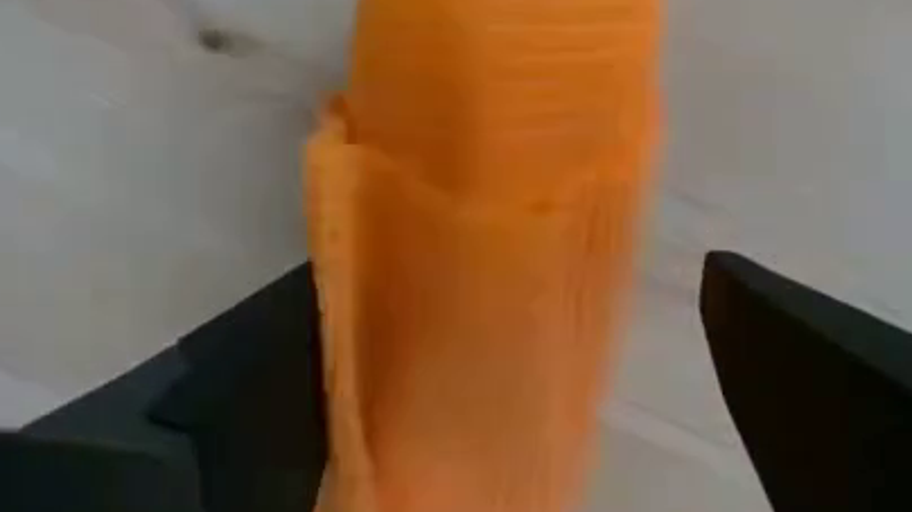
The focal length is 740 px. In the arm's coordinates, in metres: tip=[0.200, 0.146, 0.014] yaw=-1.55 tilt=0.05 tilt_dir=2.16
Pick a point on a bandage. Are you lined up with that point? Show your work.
Bandage: pixel (486, 219)
Going straight down, the gripper lands at: (534, 281)
Gap right in the picture ≈ -0.008 m
Gap up in the picture ≈ 0.017 m
Picture right, in the arm's axes = (cos(yaw), sin(yaw)) = (cos(-1.55), sin(-1.55)) = (0.021, -1.000)
Picture up, in the arm's axes = (-sin(yaw), cos(yaw)) = (1.000, 0.021)
Move = gap right * picture right + gap up * picture up = -0.008 * (0.021, -1.000) + 0.017 * (1.000, 0.021) = (0.017, 0.008) m
Target = tip + move = (0.200, 0.146) + (0.017, 0.008) = (0.217, 0.154) m
Length of the move = sqrt(0.017^2 + 0.008^2) = 0.019 m
Lined up (within 0.02 m)? 0.019 < 0.02, so yes
